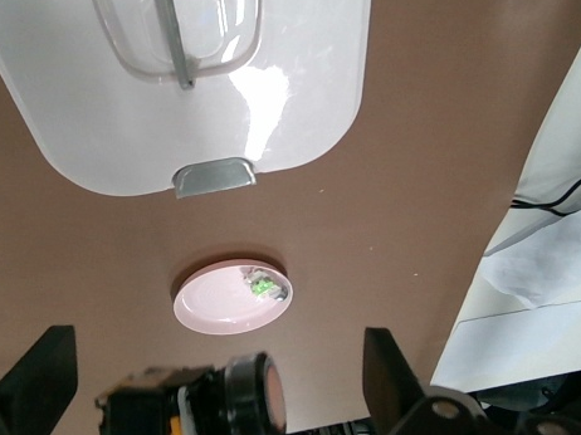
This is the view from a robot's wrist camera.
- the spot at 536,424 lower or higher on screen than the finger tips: Lower
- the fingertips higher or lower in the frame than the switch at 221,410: Higher
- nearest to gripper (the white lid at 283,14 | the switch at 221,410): The switch
